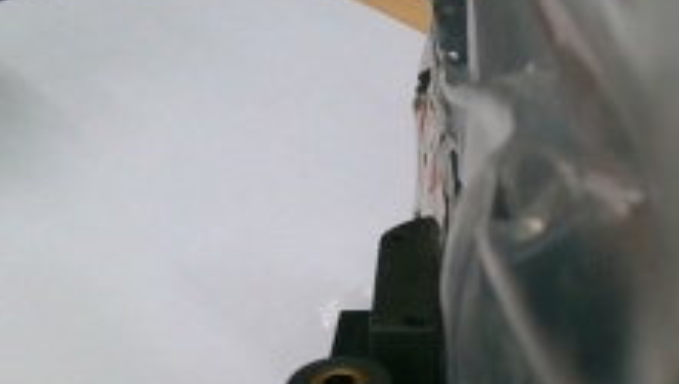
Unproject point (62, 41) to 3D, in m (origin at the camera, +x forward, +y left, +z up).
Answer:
(0.594, 0.225, 0.123)

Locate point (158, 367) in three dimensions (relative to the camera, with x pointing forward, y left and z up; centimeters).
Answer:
(34.5, 8.9, -8.8)

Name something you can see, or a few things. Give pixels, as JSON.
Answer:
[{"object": "crumpled film", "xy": [545, 321]}]

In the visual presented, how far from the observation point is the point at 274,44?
1.861 feet

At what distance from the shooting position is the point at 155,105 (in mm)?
515

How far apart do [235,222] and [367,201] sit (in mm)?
81

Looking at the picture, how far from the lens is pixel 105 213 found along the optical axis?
1.415 feet

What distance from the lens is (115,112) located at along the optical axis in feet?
1.679

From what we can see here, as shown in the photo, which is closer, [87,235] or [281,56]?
[87,235]

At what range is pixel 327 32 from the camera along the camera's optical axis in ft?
1.889

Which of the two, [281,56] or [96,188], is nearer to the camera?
[96,188]

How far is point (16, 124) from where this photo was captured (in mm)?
509

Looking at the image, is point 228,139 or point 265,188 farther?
point 228,139

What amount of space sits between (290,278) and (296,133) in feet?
0.433

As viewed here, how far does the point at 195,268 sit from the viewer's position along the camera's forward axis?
0.392 meters

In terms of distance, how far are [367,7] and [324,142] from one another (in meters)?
0.191

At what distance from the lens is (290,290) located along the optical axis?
373mm

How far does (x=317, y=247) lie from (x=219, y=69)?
0.695ft
